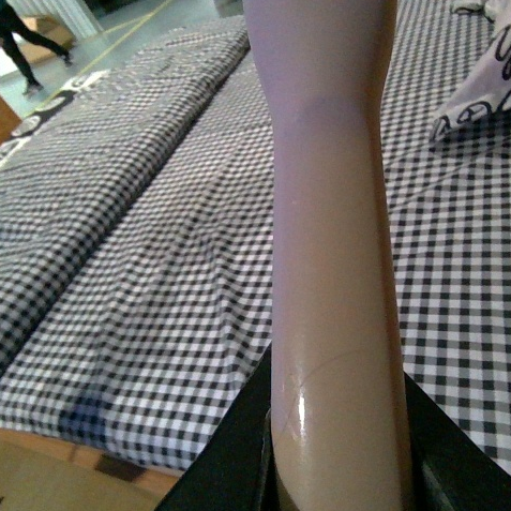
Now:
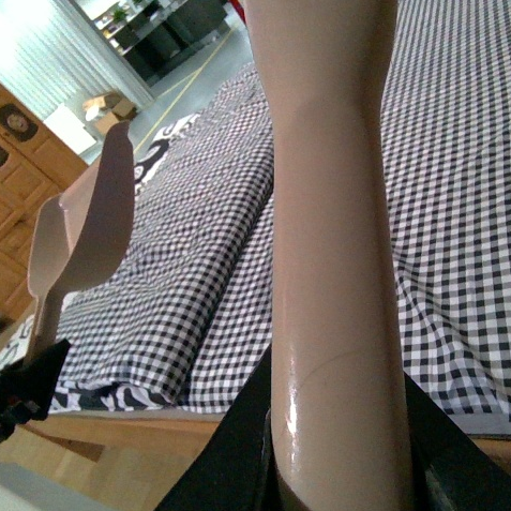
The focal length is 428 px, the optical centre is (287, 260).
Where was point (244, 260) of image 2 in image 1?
[97, 258]
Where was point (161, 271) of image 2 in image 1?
[3, 253]
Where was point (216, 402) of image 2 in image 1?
[17, 418]
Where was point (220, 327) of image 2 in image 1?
[48, 331]
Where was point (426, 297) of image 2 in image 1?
[240, 349]
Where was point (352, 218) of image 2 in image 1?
moved
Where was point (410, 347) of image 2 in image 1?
[209, 402]
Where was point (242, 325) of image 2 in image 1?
[73, 334]
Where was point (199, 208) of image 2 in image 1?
[65, 188]
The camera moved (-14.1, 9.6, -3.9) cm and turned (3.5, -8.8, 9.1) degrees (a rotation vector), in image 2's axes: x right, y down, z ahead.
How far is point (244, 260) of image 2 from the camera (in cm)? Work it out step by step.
Same point in image 1: (97, 258)
Lens distortion: small
With the camera's turn undone = (97, 258) rotated by (-3.5, 8.8, -9.1) degrees = (174, 307)
Shift in x = 174 - 244 = -70 px
Pixels from centre = 174 - 287 = -113 px
Depth = (focal length * move right - pixels from centre * move ahead) / shift = (428 * (-14.1) - (-113) * (-3.9)) / (-70) = (-6034.8 - 440.7) / (-70) = -6475.5 / (-70) = 92.5 cm
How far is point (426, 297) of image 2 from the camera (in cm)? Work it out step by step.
Same point in image 1: (240, 349)
Lens distortion: small
With the camera's turn undone = (240, 349) rotated by (-3.5, 8.8, -9.1) degrees = (322, 378)
Shift in x = 322 - 426 = -104 px
Pixels from centre = 322 - 287 = 35 px
Depth = (focal length * move right - pixels from centre * move ahead) / shift = (428 * (-14.1) - 35 * (-3.9)) / (-104) = (-6034.8 - (-136.5)) / (-104) = -5898.3 / (-104) = 56.7 cm
